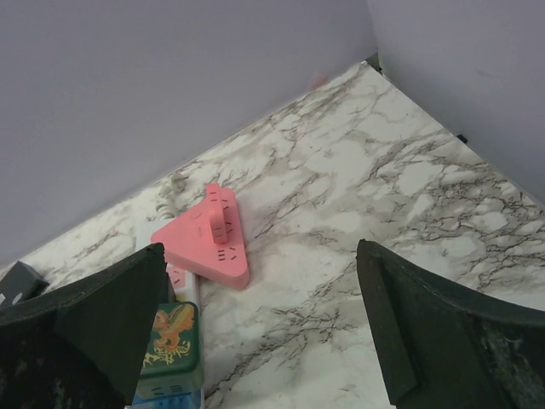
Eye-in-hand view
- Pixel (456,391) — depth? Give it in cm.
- Approximately 7.1 cm.
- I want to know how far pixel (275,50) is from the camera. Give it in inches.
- Close to 21.1 in.
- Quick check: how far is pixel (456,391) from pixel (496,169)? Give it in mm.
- It's about 419 mm.
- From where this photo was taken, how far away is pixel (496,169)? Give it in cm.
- Depth: 40.8 cm.
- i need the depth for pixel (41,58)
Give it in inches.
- It's roughly 17.4 in from the lens.
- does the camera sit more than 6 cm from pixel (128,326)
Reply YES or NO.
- YES
